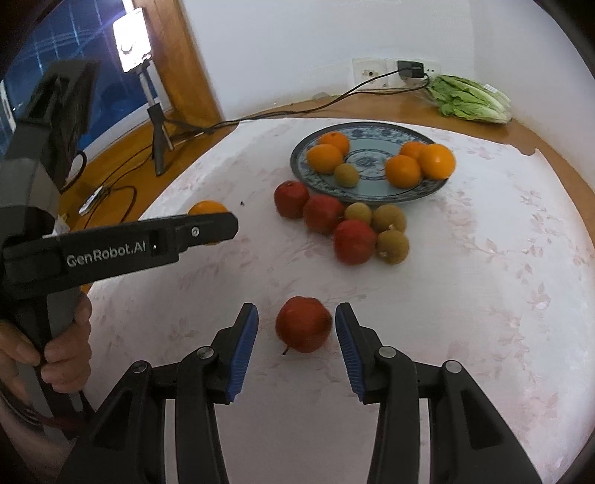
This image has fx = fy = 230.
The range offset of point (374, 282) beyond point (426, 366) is 3.4 inches.
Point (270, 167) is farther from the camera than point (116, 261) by 8.2 inches.
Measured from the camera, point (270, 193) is 9.4 inches away.
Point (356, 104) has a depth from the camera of 15.7 inches.
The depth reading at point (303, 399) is 4.6 inches.
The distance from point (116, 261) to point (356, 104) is 19.4 inches.
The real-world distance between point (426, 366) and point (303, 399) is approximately 3.1 inches.
